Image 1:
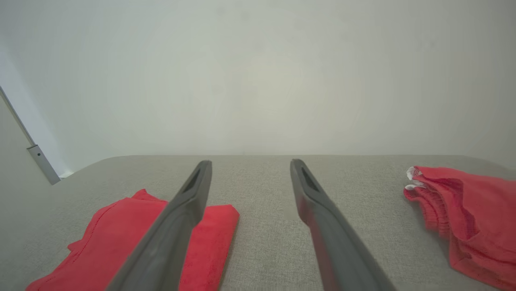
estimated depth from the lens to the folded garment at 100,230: 26.3 centimetres.
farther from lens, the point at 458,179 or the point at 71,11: The point at 71,11.
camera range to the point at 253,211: 29.2 centimetres.
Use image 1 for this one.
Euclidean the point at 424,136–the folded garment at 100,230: 68.3 centimetres.
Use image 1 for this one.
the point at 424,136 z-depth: 48.2 centimetres.
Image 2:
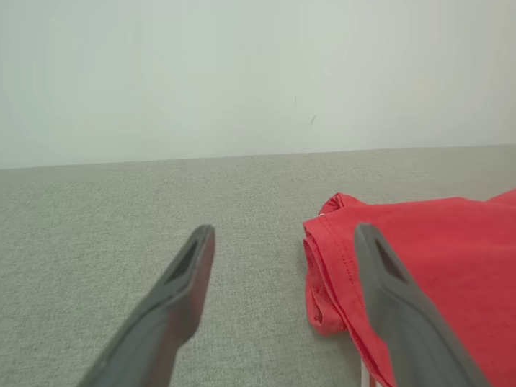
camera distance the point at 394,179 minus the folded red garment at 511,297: 18.6 centimetres.
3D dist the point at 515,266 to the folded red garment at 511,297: 2.5 centimetres.
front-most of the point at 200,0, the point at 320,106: The point at 200,0.
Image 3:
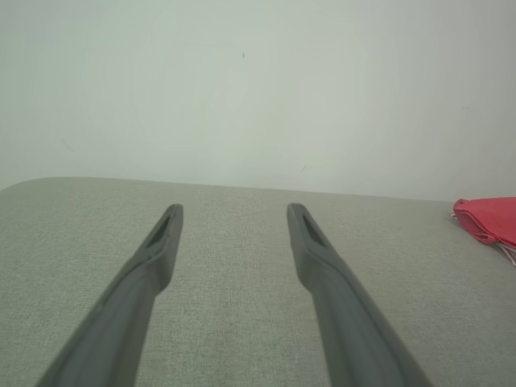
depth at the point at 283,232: 36.1 centimetres.
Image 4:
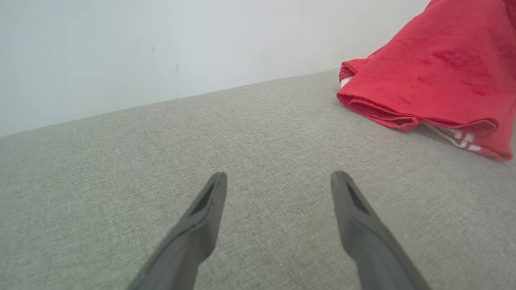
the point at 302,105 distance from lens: 29.7 centimetres.
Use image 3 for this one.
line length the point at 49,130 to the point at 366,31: 74.0 centimetres.
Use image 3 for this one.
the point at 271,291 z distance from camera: 26.4 centimetres.
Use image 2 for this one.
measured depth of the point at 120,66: 53.6 centimetres.
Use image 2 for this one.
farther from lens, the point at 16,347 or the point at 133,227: The point at 133,227.
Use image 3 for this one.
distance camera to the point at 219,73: 57.0 centimetres.
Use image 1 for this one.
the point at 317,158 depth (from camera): 42.8 centimetres.
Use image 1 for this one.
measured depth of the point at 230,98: 59.0 centimetres.
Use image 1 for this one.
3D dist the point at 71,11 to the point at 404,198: 104.2 centimetres.
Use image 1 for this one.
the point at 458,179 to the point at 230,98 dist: 52.9 centimetres.
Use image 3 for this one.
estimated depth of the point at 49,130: 55.7 centimetres.
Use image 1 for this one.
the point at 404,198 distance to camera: 27.5 centimetres.
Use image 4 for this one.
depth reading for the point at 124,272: 12.1 centimetres.
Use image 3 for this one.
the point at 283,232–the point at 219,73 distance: 39.5 centimetres.
